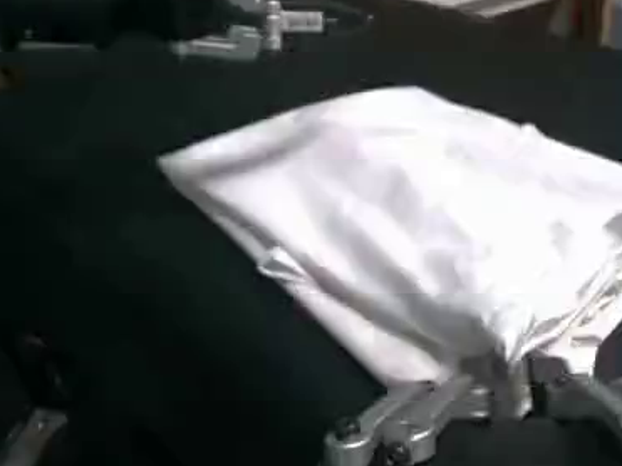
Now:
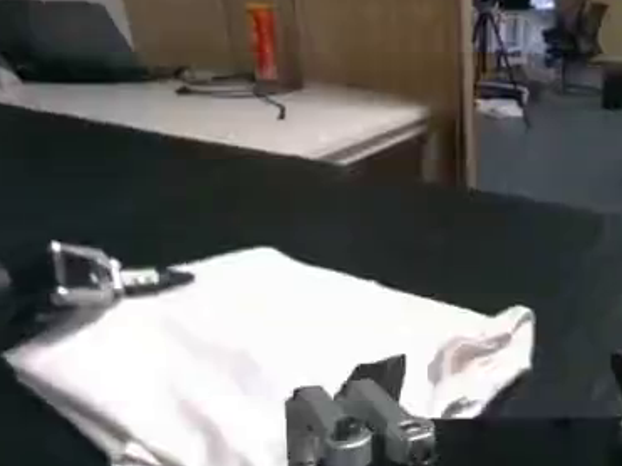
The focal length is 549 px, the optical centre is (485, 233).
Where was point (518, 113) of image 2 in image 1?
out of view
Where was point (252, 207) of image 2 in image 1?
[385, 46]
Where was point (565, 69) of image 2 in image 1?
out of view
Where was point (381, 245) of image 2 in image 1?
[524, 96]
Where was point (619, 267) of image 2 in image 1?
out of view
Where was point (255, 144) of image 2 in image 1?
out of view
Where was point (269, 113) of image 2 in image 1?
out of view
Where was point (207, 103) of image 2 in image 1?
out of view
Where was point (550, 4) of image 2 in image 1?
out of view
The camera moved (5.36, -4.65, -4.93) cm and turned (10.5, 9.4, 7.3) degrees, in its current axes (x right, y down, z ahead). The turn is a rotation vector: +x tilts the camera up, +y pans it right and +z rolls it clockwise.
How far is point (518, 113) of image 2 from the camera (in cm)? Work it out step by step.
Same point in image 1: out of view, so can't triangulate
Estimated depth: about 498.8 cm
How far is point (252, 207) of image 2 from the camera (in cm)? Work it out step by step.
Same point in image 1: (385, 46)
Lens distortion: small
Without the rotation = (385, 46) rotated by (-10.5, -9.4, -7.3) degrees = (278, 167)
Disparity in y = 167 - 207 = -40 px
Pixels from centre = 167 - 233 = -66 px
Depth = (focal length * move down - pixels from centre * move ahead) / disparity = (549 * (-4.65) - (-66) * (-4.93)) / (-40) = (-2552.85 - 325.38) / (-40) = -2878.23 / (-40) = 72.0 cm
